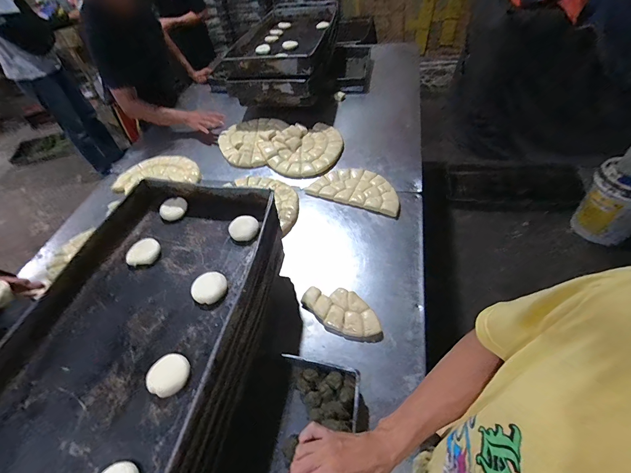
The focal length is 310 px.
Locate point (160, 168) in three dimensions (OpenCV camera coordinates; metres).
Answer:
(-0.580, -0.254, 1.167)

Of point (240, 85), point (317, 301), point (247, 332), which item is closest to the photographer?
point (247, 332)

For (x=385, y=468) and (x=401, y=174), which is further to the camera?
(x=401, y=174)

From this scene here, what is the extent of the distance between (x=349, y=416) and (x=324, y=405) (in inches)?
2.34

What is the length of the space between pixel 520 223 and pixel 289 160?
1.321m

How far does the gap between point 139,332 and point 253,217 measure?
319 mm

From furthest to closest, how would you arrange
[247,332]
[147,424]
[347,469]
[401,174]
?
1. [401,174]
2. [247,332]
3. [147,424]
4. [347,469]

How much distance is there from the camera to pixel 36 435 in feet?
1.597

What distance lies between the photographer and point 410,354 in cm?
71.2

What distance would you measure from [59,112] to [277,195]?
194.3cm

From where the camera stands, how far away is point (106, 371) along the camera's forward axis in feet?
1.763

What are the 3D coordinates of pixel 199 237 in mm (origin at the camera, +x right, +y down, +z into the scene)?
(-269, 1, 721)

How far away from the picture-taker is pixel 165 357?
1.723 ft

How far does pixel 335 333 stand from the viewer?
0.749m

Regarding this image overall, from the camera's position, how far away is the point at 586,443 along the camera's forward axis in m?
0.185

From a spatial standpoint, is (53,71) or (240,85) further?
(53,71)

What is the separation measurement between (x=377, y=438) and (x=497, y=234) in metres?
1.581

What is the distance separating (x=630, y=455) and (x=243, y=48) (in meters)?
1.576

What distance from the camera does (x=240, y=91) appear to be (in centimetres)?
123.1

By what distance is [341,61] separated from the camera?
1618 millimetres

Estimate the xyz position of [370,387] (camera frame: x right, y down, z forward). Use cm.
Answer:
(11.8, 32.3, 66.8)

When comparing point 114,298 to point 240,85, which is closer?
point 114,298

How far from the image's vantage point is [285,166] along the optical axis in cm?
111.4
